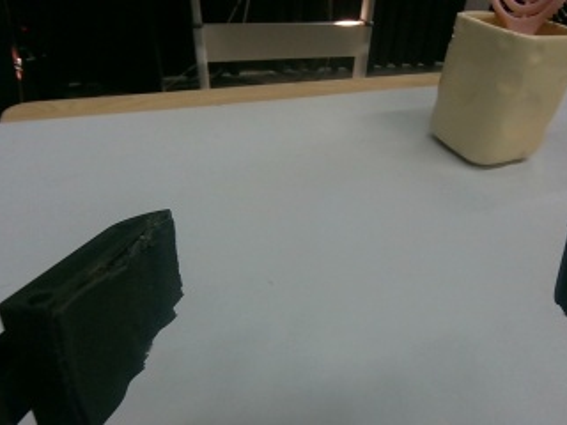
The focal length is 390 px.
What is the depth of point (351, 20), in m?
1.808
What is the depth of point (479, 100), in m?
0.307
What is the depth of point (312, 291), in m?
0.213
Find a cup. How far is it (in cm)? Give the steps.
Location: (507, 84)
Edges: (487, 163), (519, 34)
Apparent size = sqrt((519 - 487)**2 + (163 - 34)**2) = 133 px
Real size ~ 10.2 cm
Depth = focal length * real size / apparent size = 390 * 10.2 / 133 = 29.9 cm
